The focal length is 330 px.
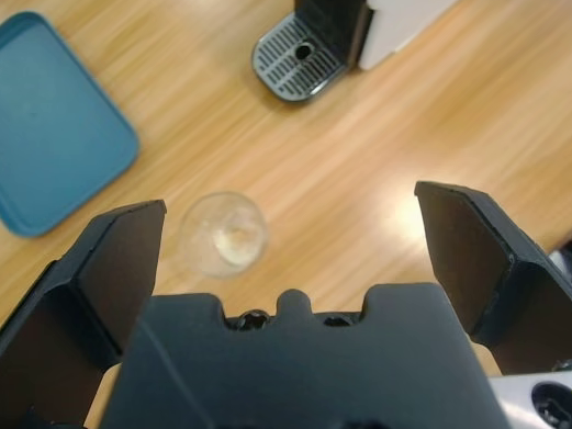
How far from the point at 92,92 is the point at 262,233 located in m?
0.25

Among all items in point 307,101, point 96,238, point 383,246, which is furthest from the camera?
point 307,101

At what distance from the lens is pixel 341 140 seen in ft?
1.17

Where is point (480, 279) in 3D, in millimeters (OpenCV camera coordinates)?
(52, 17, 85)

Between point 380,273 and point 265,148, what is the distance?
0.596 feet

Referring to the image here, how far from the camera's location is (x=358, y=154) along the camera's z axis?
352 mm

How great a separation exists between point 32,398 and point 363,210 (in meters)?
0.31

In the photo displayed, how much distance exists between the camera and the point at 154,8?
0.39 metres

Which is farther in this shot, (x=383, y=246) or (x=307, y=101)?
(x=307, y=101)

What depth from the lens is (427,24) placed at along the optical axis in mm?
360

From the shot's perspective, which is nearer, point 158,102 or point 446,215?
point 446,215

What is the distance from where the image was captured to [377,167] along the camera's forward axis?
0.35m

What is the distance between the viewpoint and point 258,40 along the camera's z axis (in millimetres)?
347

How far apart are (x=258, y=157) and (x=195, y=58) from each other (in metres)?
0.14

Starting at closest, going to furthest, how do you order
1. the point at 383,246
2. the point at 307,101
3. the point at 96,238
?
the point at 96,238 < the point at 383,246 < the point at 307,101

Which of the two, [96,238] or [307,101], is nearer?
[96,238]

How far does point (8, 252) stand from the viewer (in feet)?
1.17

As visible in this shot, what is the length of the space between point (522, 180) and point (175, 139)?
1.236ft

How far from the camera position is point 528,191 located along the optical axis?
33.7 centimetres

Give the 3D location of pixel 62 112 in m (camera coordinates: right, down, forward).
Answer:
(-0.250, -0.114, 0.373)

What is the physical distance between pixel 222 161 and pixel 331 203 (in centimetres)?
12.7

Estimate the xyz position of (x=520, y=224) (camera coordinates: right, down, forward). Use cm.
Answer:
(24.6, 1.0, 33.3)

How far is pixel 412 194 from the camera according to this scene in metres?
0.34
